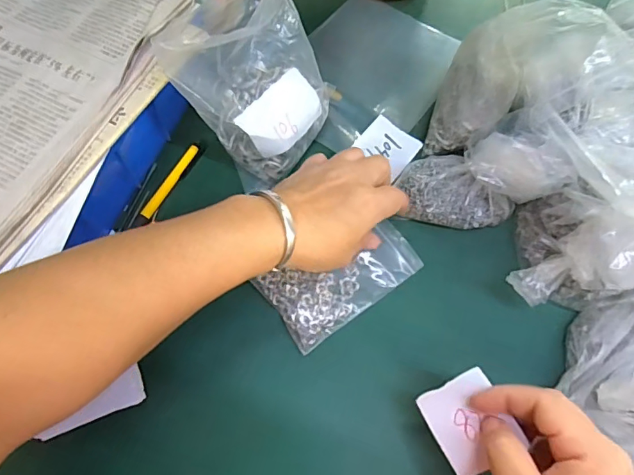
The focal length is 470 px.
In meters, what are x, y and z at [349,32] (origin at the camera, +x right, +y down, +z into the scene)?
(0.034, -0.218, 0.491)

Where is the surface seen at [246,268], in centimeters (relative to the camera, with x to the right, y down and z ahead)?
(-4.2, 1.8, 27.7)

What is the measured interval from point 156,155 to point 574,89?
0.359m

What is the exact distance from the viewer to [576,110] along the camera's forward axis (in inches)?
15.33

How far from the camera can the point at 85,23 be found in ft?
1.154

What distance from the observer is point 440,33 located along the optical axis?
50.4 centimetres

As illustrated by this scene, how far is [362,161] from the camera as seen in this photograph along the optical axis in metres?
0.352

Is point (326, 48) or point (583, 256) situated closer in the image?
point (583, 256)

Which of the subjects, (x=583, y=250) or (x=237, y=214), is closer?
(x=237, y=214)

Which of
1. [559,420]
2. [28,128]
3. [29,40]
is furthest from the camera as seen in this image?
[29,40]

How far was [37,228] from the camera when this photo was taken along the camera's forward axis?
0.289 meters

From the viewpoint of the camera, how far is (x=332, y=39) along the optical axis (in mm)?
484

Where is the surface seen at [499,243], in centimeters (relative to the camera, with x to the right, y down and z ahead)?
(15.3, 0.5, 40.6)

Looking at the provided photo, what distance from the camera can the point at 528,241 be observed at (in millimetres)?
402

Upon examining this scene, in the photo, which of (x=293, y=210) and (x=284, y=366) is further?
(x=284, y=366)

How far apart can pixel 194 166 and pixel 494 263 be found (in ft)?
0.898

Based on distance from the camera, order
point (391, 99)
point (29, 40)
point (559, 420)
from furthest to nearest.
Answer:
point (391, 99)
point (29, 40)
point (559, 420)

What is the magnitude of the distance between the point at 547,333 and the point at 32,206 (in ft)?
1.250

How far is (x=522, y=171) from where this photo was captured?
37.2cm

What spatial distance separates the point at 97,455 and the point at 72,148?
0.217 m

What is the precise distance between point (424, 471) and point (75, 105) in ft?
1.169

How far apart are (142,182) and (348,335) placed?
223 mm

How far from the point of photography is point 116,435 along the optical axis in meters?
0.334
